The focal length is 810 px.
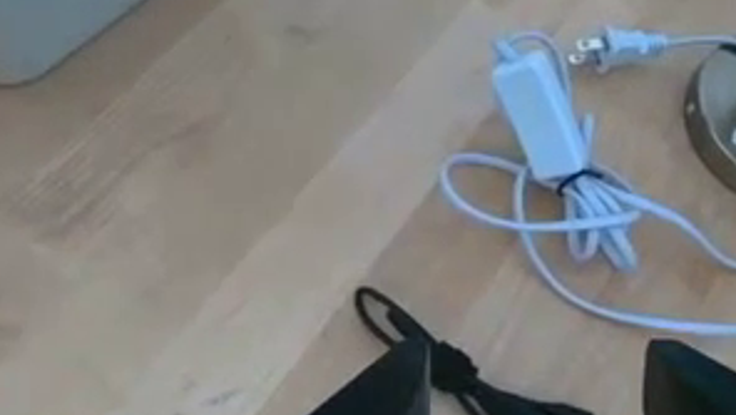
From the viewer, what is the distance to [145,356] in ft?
1.122

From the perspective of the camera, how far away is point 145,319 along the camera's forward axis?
1.142ft

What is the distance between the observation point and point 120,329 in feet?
1.133

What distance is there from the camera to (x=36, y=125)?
37.5 cm

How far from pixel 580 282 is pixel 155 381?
0.638ft

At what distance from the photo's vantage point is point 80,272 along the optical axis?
0.353 metres

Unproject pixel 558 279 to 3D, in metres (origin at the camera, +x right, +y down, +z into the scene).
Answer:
(0.091, 0.034, 0.375)

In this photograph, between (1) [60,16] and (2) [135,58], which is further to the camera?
(2) [135,58]

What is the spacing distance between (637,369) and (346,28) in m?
0.221

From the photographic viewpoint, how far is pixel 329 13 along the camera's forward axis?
41.8 centimetres

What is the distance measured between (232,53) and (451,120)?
0.365 ft

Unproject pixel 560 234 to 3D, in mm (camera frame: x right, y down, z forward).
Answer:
(94, 13, 383)

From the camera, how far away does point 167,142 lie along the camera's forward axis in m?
0.380

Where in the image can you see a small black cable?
[478,386]

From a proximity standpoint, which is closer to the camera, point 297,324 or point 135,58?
point 297,324

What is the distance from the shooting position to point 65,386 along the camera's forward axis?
33.4 cm

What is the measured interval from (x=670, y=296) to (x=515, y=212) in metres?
0.087
